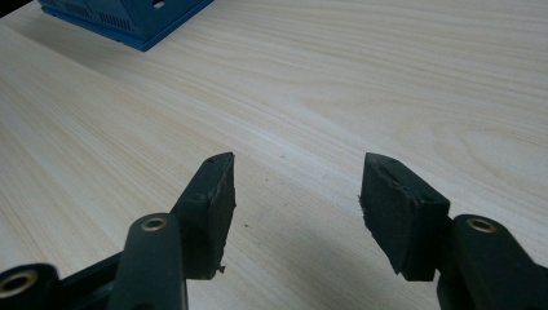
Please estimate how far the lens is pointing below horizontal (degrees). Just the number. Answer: 53
